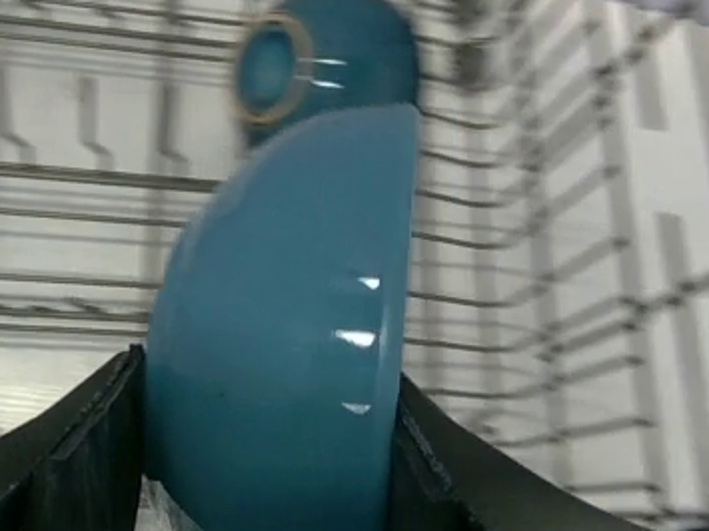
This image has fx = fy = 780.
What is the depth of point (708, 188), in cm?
60.3
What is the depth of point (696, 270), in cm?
58.0
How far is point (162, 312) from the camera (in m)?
0.134
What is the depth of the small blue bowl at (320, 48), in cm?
43.1
